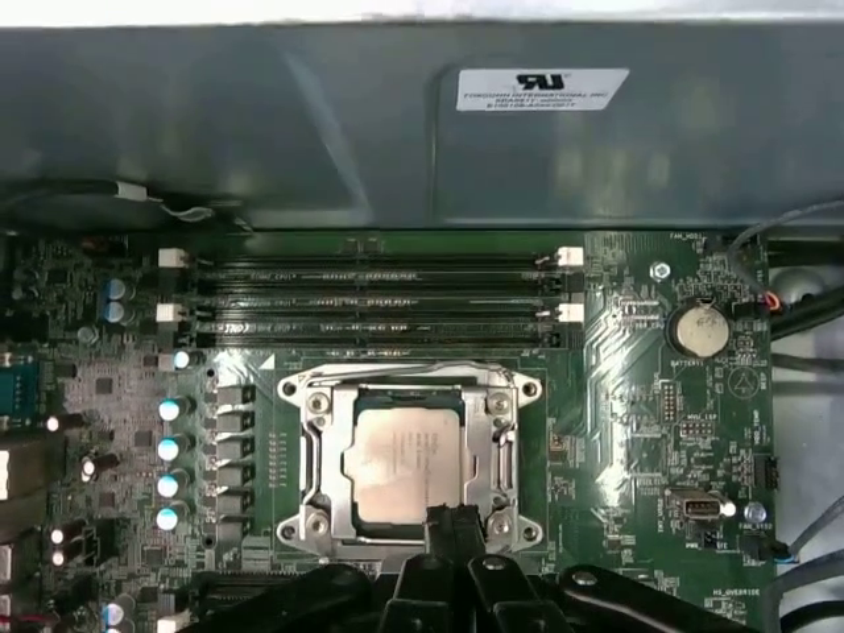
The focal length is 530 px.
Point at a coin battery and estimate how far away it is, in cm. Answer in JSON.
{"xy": [698, 331], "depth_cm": 20.0}
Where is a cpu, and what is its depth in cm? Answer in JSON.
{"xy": [406, 459], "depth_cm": 19.6}
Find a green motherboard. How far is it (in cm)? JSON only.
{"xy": [633, 437], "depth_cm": 20.4}
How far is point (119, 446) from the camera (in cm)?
20.6
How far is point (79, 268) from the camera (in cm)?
21.0
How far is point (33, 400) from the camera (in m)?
0.20
